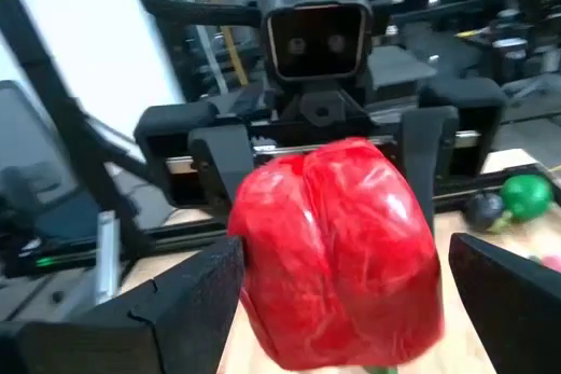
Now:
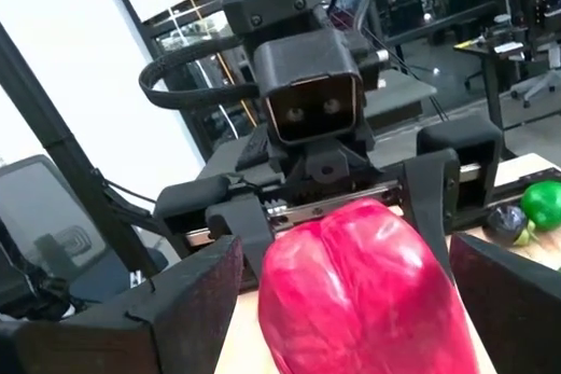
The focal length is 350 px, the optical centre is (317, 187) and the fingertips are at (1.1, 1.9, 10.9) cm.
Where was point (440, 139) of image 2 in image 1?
[444, 96]
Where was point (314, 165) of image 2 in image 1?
[310, 104]
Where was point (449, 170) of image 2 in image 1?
[448, 128]
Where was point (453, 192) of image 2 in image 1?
[447, 155]
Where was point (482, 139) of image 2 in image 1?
[487, 103]
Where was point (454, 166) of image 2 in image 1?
[453, 127]
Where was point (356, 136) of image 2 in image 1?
[357, 82]
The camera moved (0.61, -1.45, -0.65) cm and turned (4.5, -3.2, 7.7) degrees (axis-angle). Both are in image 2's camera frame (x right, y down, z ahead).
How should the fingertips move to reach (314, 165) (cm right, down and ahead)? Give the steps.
Same point in image 1: (310, 104)
Lens distortion: small
With the camera's turn undone = (310, 104) rotated by (-4.5, 3.2, -7.7) degrees = (320, 133)
Disparity in y = 133 - 165 = -32 px
Pixels from centre = 133 - 187 = -54 px
Depth = (focal length × move down - pixels from centre × move ahead) / disparity = (350 × (-1.45) - (-54) × (-0.65)) / (-32) = (-507.5 - 35.1) / (-32) = -542.6 / (-32) = 17.0 cm
Right of the camera = (x - centre x) × depth / focal length = (314 - 317) × 17.0 / 350 = -0.1 cm
Down from the camera = (y - centre y) × depth / focal length = (165 - 187) × 17.0 / 350 = -1.1 cm
From the fingertips = (right, down, depth) - fingertips = (-0.1, -1.1, 17.0) - (1.1, 1.9, 10.9) = (-1.2, -3.0, 6.1) cm
If I closed now, would that point be between the fingertips? no
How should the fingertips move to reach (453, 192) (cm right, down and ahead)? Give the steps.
Same point in image 1: (447, 155)
Lens distortion: small
With the camera's turn undone = (447, 155) rotated by (-4.5, 3.2, -7.7) degrees = (465, 163)
Disparity in y = 163 - 192 = -29 px
Pixels from centre = 163 - 187 = -24 px
Depth = (focal length × move down - pixels from centre × move ahead) / disparity = (350 × (-1.45) - (-24) × (-0.65)) / (-29) = (-507.5 - 15.6) / (-29) = -523.1 / (-29) = 18.0 cm
Right of the camera = (x - centre x) × depth / focal length = (453 - 317) × 18.0 / 350 = 7.0 cm
Down from the camera = (y - centre y) × depth / focal length = (192 - 187) × 18.0 / 350 = 0.3 cm
From the fingertips = (right, down, depth) - fingertips = (7.0, 0.3, 18.0) - (1.1, 1.9, 10.9) = (5.9, -1.6, 7.1) cm
If I closed now, would that point be between the fingertips? no
